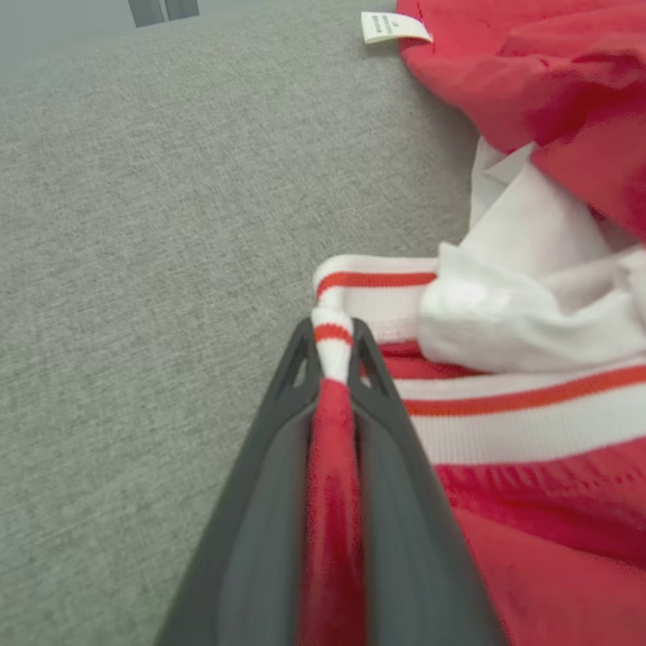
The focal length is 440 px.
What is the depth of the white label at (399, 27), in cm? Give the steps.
Real size ~ 2.9 cm
Edges: (362, 27), (424, 27)
Size in pixels = 424 - 362 = 62 px
Distance from the camera = focal length * real size / size in pixels = 440 * 2.9 / 62 = 20.6 cm
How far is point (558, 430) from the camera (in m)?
0.089
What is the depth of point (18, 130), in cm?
17.2
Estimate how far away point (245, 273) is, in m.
0.126
